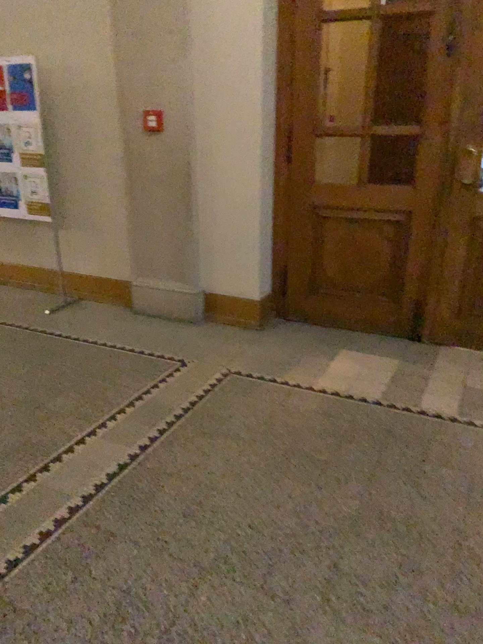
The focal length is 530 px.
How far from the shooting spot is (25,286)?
16.2ft

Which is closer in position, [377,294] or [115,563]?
[115,563]

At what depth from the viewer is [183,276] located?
4.12m

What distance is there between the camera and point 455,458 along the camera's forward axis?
249cm

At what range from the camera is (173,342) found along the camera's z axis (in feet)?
12.4

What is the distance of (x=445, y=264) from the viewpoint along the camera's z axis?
11.8 feet

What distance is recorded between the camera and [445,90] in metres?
3.28

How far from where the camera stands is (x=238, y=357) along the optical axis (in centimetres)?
354

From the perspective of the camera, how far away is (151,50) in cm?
364

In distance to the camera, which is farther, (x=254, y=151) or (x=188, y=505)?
(x=254, y=151)

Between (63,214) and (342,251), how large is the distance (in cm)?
242

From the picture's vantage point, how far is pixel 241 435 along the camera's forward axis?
2672mm

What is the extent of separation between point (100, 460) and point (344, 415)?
1.27m

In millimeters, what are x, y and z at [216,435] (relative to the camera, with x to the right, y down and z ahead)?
(-121, 603, 2672)

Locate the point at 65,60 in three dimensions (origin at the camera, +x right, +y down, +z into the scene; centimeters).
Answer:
(-134, -195, 409)

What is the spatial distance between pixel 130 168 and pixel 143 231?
0.48 meters

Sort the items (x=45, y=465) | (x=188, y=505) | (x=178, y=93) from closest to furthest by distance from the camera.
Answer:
(x=188, y=505) < (x=45, y=465) < (x=178, y=93)

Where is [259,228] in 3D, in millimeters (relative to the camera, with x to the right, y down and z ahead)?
(136, -628, 3893)

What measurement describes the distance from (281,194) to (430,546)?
8.68ft

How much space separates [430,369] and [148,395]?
5.75 feet

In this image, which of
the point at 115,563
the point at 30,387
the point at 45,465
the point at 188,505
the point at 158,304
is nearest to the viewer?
the point at 115,563

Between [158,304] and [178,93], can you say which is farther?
[158,304]

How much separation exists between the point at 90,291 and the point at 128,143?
140cm
